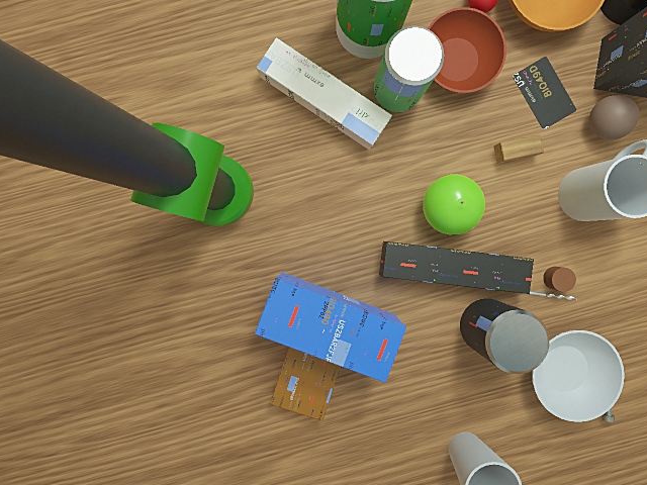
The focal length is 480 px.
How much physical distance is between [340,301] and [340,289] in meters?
0.089

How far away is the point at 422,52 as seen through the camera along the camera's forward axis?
1.717 feet

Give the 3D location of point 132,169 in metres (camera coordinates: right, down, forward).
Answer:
(-0.133, -0.051, 0.333)

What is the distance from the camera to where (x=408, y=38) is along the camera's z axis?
52.3 cm

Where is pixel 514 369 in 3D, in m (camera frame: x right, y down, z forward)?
(0.217, 0.145, 0.539)

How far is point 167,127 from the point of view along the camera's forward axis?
42.6cm

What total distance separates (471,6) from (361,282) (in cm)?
39.3

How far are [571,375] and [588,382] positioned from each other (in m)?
0.024

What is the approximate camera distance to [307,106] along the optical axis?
2.070 ft

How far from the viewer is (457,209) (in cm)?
57.6

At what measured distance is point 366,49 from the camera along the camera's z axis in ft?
2.011

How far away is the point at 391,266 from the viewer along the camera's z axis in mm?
611

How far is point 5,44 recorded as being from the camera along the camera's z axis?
22.1 cm

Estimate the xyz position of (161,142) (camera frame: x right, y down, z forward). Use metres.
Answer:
(-0.124, -0.076, 0.363)

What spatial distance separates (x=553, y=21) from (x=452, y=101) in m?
0.171

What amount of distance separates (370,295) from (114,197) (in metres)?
0.371

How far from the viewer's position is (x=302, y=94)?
607 millimetres

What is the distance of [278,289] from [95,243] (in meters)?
0.278
